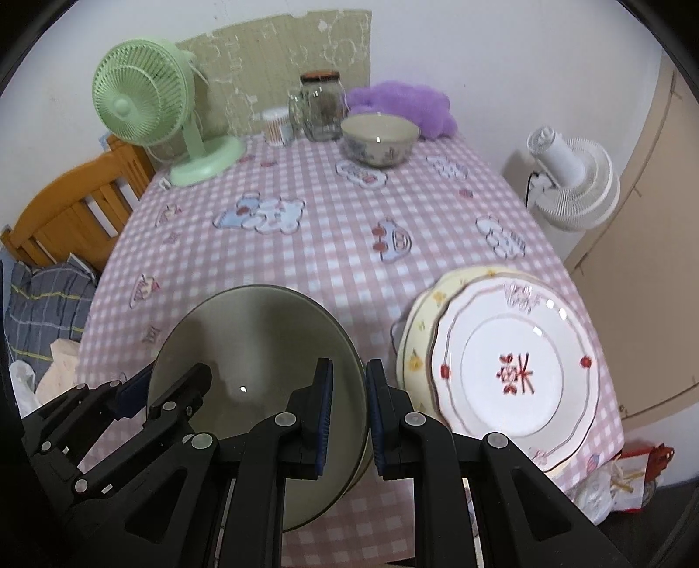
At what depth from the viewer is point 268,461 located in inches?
2.37

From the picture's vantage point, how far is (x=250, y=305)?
15.1 centimetres

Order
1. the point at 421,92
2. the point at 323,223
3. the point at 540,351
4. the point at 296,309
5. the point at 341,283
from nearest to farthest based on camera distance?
the point at 296,309 → the point at 540,351 → the point at 341,283 → the point at 323,223 → the point at 421,92

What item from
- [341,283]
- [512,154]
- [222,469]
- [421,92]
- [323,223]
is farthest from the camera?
[512,154]

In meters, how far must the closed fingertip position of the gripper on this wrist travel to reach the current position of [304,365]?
0.034

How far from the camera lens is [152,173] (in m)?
0.502

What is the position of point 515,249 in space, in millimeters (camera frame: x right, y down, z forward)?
(226, -67, 308)

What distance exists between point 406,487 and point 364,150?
410 millimetres

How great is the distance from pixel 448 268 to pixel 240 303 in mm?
232

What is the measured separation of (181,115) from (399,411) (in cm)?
46.4

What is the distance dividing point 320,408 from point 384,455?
2.7 centimetres

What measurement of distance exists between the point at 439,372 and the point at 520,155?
79.1 cm

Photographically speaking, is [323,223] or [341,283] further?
[323,223]

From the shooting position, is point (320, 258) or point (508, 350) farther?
point (320, 258)

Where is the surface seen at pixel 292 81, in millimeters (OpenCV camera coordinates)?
(-115, -457, 417)

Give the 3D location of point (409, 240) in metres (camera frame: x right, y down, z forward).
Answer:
(0.075, -0.071, 0.314)

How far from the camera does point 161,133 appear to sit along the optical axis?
29.7 centimetres

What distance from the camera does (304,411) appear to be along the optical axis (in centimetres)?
8.5

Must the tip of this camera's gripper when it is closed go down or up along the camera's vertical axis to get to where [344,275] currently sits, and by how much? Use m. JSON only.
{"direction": "up", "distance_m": 0.063}

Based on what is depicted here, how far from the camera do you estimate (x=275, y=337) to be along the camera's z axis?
156mm

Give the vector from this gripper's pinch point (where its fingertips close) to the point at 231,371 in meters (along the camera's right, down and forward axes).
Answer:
(-0.076, 0.010, 0.031)

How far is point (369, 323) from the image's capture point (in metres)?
0.259

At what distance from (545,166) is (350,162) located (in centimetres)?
47.9

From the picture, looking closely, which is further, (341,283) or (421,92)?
(421,92)

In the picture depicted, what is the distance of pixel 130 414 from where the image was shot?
10.2 cm

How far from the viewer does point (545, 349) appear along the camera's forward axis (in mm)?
206

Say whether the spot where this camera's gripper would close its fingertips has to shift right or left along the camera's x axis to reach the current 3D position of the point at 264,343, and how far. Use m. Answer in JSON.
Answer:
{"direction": "left", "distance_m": 0.052}
